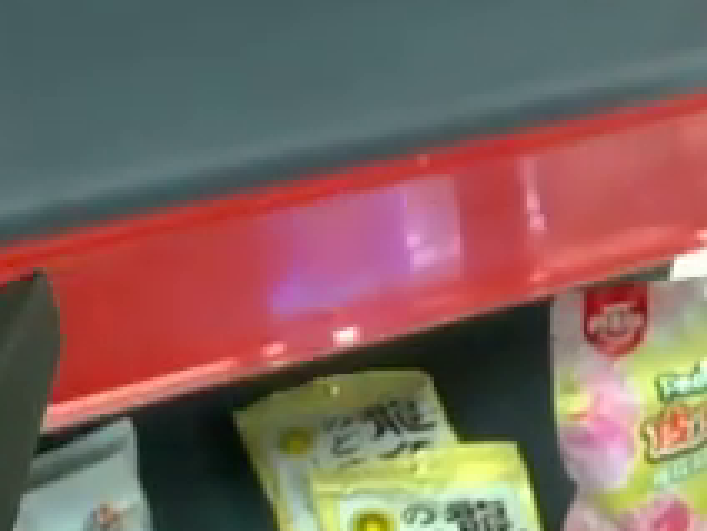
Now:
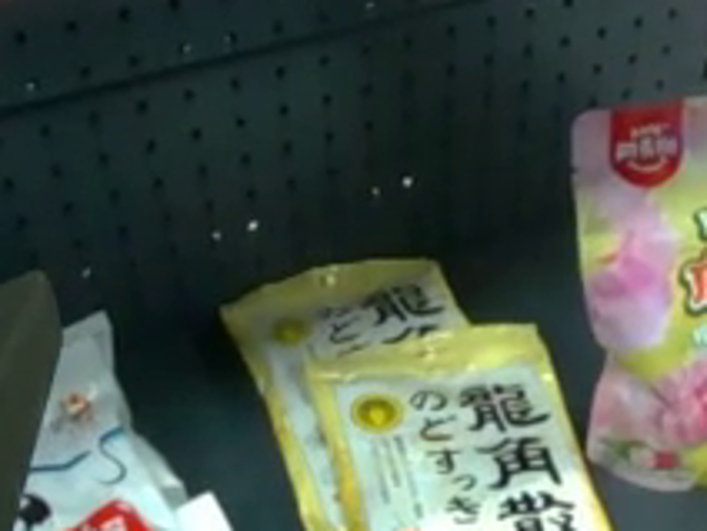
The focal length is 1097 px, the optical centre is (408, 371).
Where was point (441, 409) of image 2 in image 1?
[430, 523]
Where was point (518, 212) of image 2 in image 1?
[506, 329]
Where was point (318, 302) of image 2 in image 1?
[322, 412]
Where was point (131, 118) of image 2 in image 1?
hidden
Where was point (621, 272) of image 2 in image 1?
[591, 426]
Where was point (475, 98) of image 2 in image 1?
hidden
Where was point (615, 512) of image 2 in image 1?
out of view
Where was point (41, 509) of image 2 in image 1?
out of view
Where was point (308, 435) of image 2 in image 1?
out of view
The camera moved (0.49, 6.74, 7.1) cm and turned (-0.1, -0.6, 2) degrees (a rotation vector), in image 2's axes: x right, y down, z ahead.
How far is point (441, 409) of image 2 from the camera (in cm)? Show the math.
Match in image 1: (430, 523)
Lens distortion: small
With the camera's turn undone = (430, 523) rotated by (0.1, 0.6, -2) degrees = (447, 520)
Parallax in y = 520 - 409 = 111 px
Pixels from centre = 520 - 371 = 149 px
Depth = (focal length × move down - pixels from centre × move ahead) / parallax = (1097 × 6.74 - 149 × 7.1) / 111 = (7393.78 - 1057.9) / 111 = 6335.88 / 111 = 57.1 cm
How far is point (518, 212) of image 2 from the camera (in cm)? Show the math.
Match in image 1: (506, 329)
Lens distortion: small
With the camera's turn undone = (506, 329) rotated by (0.1, 0.6, -2) degrees = (516, 323)
Parallax in y = 323 - 212 = 111 px
Pixels from centre = 323 - 371 = -48 px
Depth = (focal length × move down - pixels from centre × move ahead) / parallax = (1097 × 6.74 - (-48) × 7.1) / 111 = (7393.78 - (-340.8)) / 111 = 7734.58 / 111 = 69.7 cm
